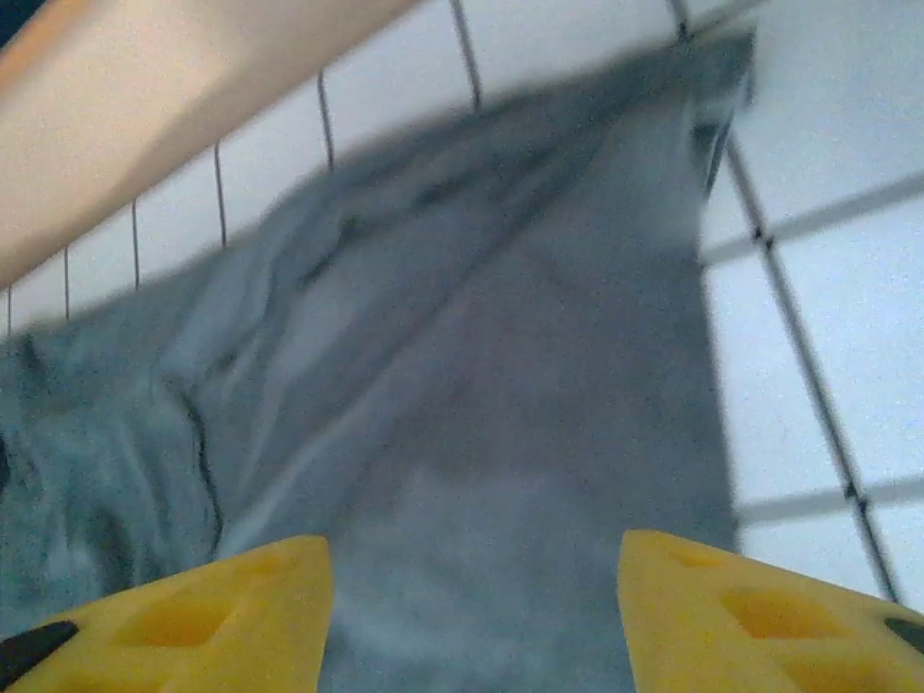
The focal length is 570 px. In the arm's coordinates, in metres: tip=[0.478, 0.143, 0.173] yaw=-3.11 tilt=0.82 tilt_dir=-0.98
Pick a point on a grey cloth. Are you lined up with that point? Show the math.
Grey cloth: pixel (443, 371)
Going straight down, the gripper lands at: (669, 506)
Gap right in the picture ≈ -0.102 m
Gap up in the picture ≈ 0.064 m
Picture right, in the arm's axes = (cos(yaw), sin(yaw)) = (cos(-3.11), sin(-3.11)) = (-1.000, -0.032)
Picture up, in the arm's axes = (-sin(yaw), cos(yaw)) = (0.032, -1.000)
Move = gap right · picture right + gap up · picture up = -0.102 · (-1.000, -0.032) + 0.064 · (0.032, -1.000) = (0.104, -0.061) m
New position = tip + move = (0.478, 0.143) + (0.104, -0.061) = (0.582, 0.082) m
Length of the move = √(0.104² + (-0.061)²) = 0.121 m
Lined up (within 0.02 m)? 0.121 ≥ 0.02, so no
